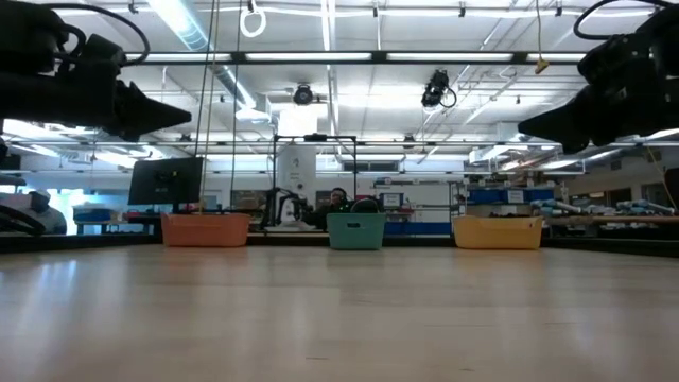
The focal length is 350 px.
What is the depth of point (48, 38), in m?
0.413
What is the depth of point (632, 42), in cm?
36.9
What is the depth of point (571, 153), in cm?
47.2
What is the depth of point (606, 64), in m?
0.391
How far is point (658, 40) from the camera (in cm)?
39.6
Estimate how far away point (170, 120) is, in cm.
45.8
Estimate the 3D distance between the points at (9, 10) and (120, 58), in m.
0.111
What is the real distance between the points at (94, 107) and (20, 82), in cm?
11.5
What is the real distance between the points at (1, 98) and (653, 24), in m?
0.741
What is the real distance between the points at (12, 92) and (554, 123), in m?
0.616
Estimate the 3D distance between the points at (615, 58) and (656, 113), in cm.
10.3
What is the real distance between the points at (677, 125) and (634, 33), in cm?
11.4
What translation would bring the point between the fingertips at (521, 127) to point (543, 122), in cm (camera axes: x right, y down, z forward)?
1.8, -0.3, -1.6
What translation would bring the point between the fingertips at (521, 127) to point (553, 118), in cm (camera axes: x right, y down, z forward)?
2.6, -0.7, -2.1
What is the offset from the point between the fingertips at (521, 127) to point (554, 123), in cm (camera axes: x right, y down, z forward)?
2.7, -0.1, -2.2
